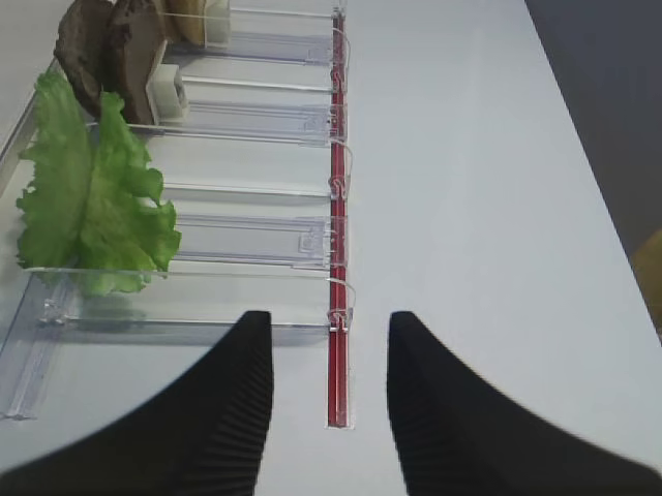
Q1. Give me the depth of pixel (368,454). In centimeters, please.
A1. Around 26.7 cm.

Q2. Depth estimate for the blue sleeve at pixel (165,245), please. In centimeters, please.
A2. I can't answer that: there isn't a blue sleeve in the photo.

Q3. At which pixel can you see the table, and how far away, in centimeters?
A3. (497,207), 37.4 cm

